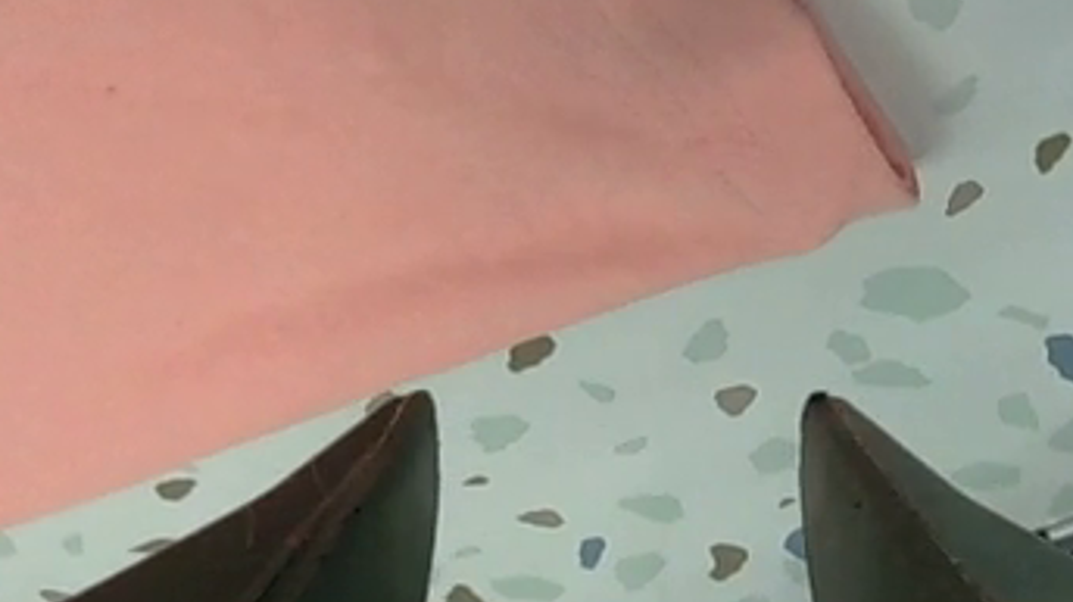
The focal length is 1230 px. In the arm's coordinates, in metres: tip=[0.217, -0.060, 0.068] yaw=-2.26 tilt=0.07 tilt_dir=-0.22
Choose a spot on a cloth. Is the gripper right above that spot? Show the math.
Cloth: pixel (182, 14)
Spot straight below the gripper: (631, 114)
Gap right in the image ≈ -0.068 m
Gap up in the image ≈ 0.014 m
Image right, in the arm's axes = (cos(yaw), sin(yaw)) = (cos(-2.26), sin(-2.26)) = (-0.636, -0.772)
Image up, in the arm's axes = (-sin(yaw), cos(yaw)) = (0.772, -0.636)
Move = gap right · image right + gap up · image up = -0.068 · (-0.636, -0.772) + 0.014 · (0.772, -0.636) = (0.054, 0.044) m
Goal = tip + move = (0.217, -0.060) + (0.054, 0.044) = (0.271, -0.016) m
Distance to move = √(0.054² + 0.044²) = 0.070 m
Lined up (within 0.02 m)? 0.070 ≥ 0.02, so no
